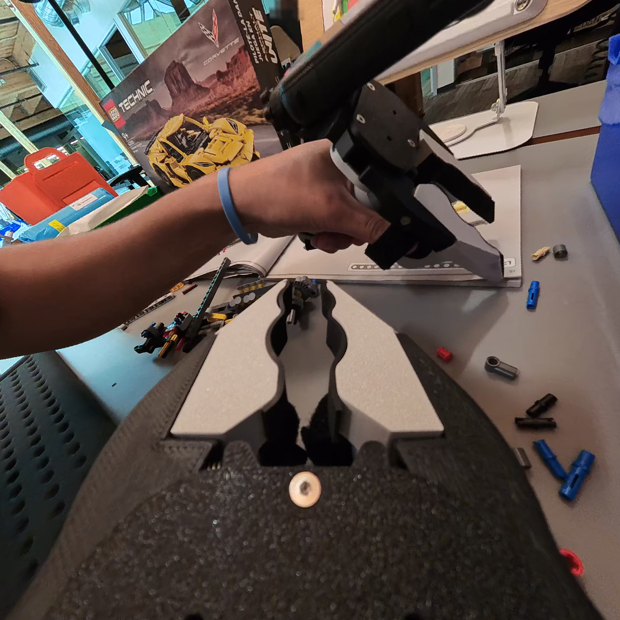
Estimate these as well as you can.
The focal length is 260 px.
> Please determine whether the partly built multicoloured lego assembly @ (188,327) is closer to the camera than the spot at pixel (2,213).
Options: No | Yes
Yes
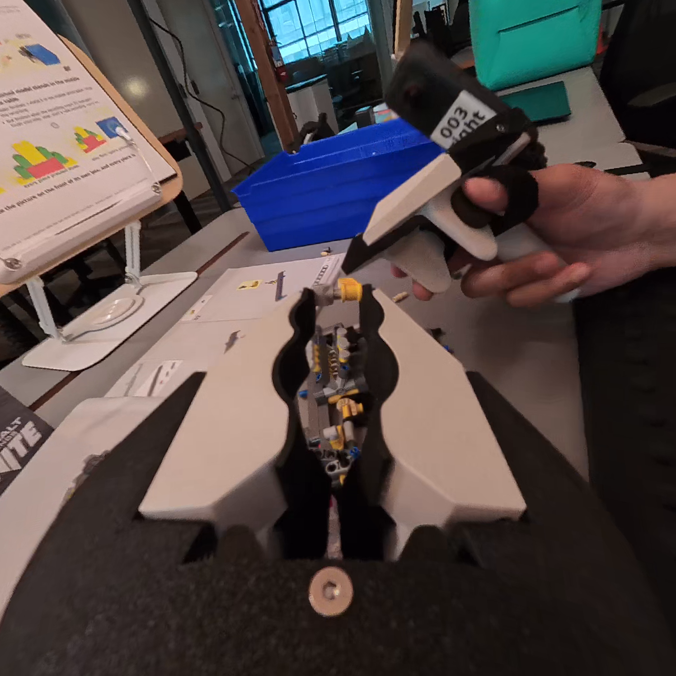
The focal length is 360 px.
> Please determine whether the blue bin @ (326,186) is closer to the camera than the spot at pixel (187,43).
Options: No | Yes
Yes
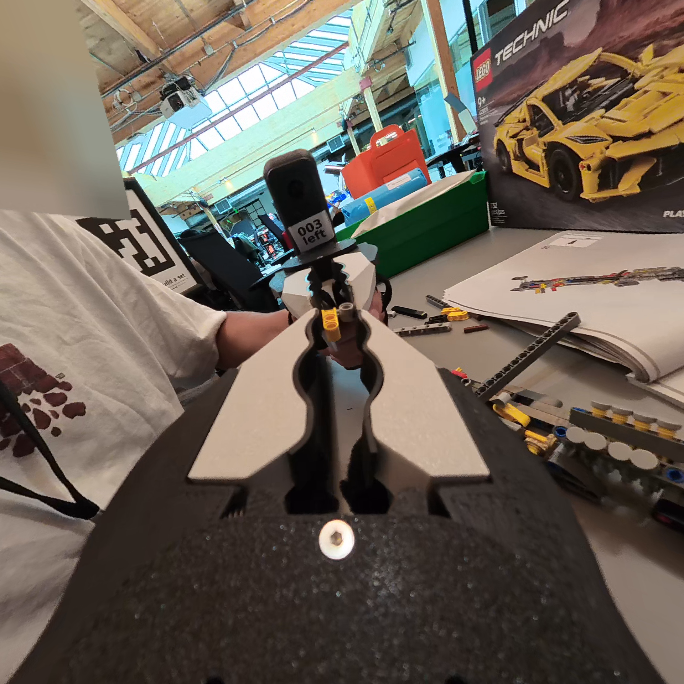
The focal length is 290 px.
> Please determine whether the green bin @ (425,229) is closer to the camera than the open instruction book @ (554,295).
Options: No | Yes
No
